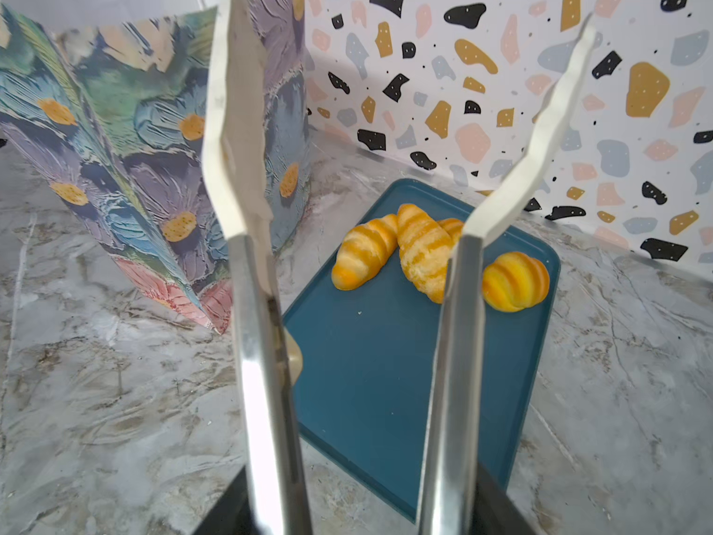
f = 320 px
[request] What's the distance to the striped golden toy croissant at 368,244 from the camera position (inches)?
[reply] roughly 15.4in
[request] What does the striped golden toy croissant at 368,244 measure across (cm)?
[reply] roughly 5.9cm
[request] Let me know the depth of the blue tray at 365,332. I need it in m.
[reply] roughly 0.361m
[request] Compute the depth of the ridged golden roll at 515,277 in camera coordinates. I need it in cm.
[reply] roughly 37.2cm
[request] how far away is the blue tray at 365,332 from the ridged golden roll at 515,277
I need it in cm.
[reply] roughly 18.6cm
